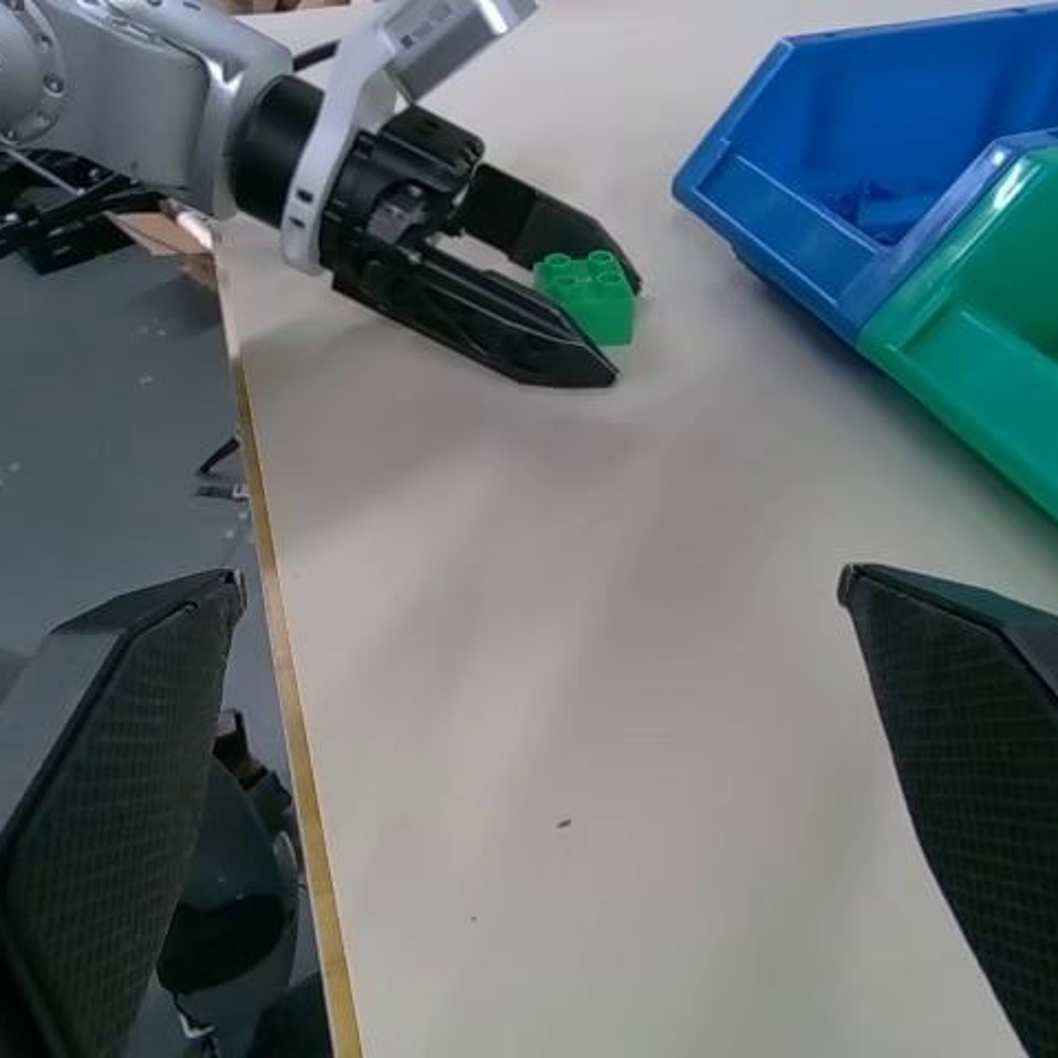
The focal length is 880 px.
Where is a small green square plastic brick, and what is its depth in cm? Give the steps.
Position in the image: (589, 287)
Endpoints: (552, 298), (633, 298)
Apparent size = 633 - 552 = 81 px
True size ~ 2.8 cm
Distance from the camera = focal length * true size / apparent size = 880 * 2.8 / 81 = 30.4 cm
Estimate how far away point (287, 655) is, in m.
0.222
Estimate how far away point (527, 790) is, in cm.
19.1
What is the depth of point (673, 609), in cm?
22.6
